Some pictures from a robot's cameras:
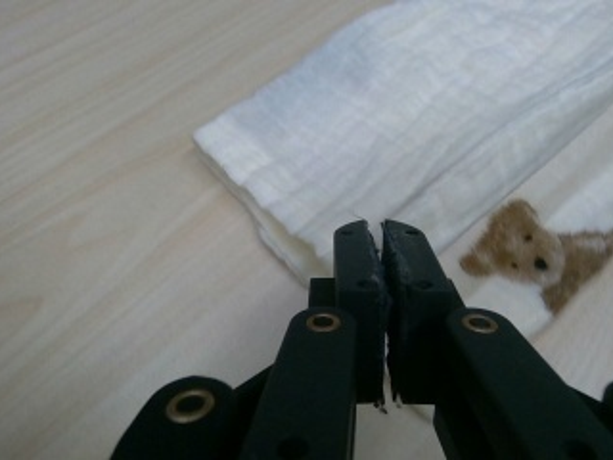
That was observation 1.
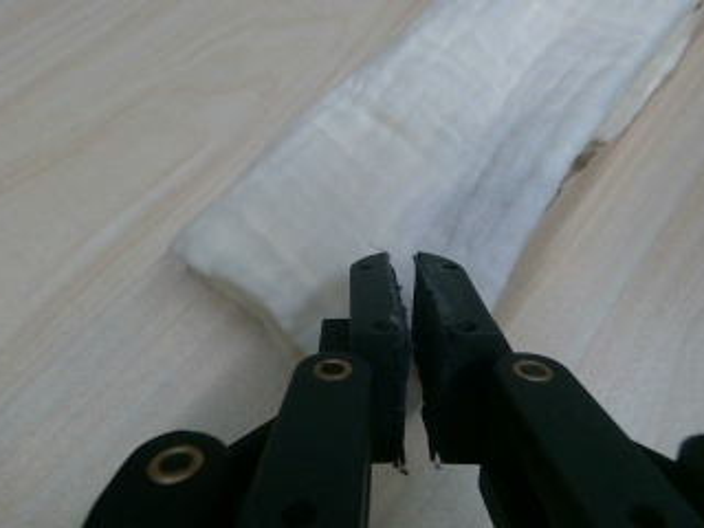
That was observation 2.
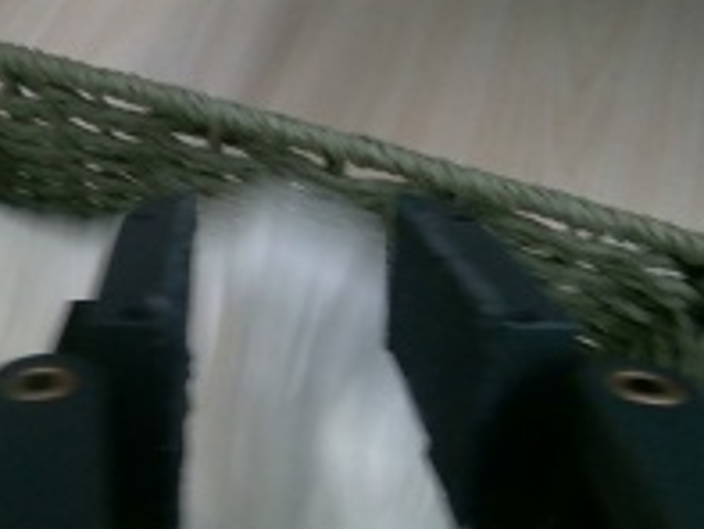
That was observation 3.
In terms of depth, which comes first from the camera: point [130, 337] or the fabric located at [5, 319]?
point [130, 337]
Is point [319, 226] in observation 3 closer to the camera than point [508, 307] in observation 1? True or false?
False
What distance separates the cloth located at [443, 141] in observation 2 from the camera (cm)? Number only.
14.1
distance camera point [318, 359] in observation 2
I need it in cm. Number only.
7.4
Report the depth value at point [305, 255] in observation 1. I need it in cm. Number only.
15.8
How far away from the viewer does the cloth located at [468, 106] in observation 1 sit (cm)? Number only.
17.9
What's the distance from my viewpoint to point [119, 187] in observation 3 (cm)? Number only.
20.1
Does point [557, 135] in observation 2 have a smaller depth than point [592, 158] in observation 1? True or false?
True
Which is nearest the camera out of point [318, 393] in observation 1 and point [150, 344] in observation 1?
point [318, 393] in observation 1
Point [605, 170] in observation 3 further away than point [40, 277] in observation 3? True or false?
True
